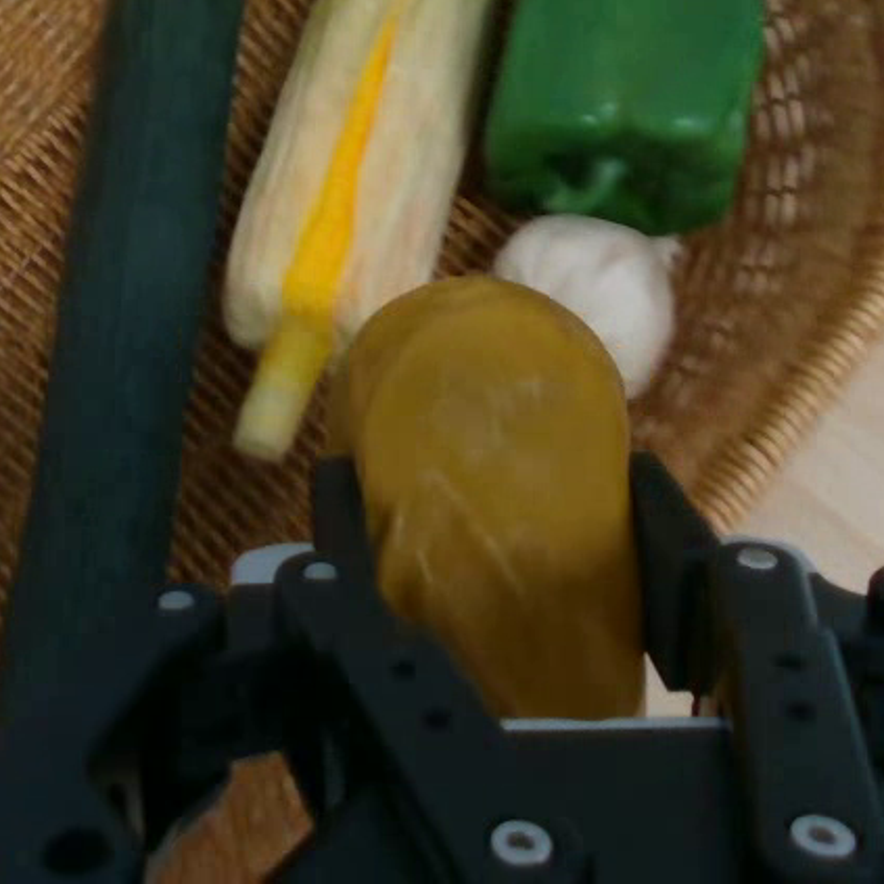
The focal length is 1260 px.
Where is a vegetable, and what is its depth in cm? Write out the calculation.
Position in the image: (350, 195)
Endpoints: (270, 133), (455, 188)
Apparent size = sqrt((455 - 270)^2 + (188 - 133)^2) = 193 px
Actual size: about 5.0 cm
Distance = focal length * actual size / apparent size = 1260 * 5.0 / 193 = 32.6 cm
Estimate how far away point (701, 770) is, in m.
0.11
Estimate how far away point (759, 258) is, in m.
0.33
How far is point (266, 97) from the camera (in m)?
0.38
